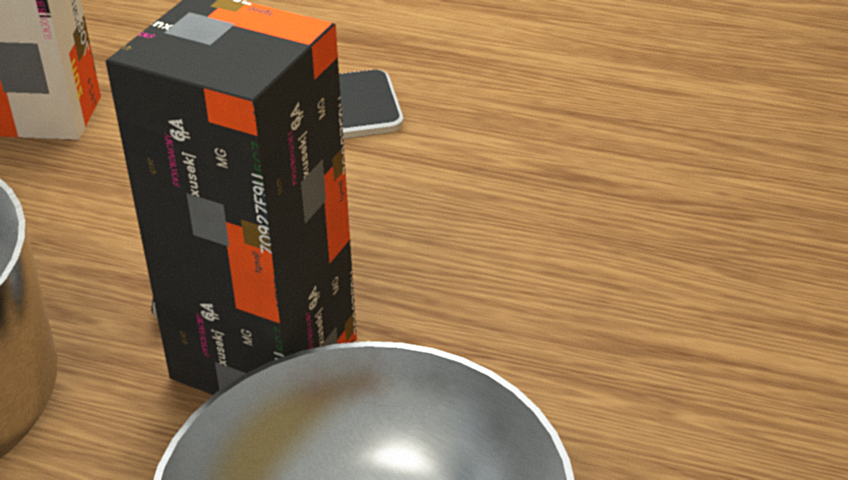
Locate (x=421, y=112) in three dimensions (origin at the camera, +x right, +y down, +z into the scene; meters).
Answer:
(-0.002, -0.088, 0.882)

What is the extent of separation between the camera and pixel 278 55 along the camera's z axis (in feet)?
1.843

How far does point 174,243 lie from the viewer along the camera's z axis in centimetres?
61.7

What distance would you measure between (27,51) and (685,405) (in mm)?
466

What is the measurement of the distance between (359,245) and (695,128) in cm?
25.1

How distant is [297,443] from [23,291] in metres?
0.154

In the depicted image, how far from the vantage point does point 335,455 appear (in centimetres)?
63.1

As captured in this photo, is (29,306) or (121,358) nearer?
(29,306)

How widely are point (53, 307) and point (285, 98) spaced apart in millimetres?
253

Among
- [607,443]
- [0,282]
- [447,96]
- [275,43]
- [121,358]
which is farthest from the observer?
[447,96]

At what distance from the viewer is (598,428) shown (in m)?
0.658

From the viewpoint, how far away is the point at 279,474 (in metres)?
0.620

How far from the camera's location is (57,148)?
856mm

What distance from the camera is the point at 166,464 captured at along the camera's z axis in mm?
573

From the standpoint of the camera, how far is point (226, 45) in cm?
56.9

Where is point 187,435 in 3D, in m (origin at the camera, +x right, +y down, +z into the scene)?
(-0.108, 0.090, 0.589)

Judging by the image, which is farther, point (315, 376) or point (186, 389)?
point (186, 389)
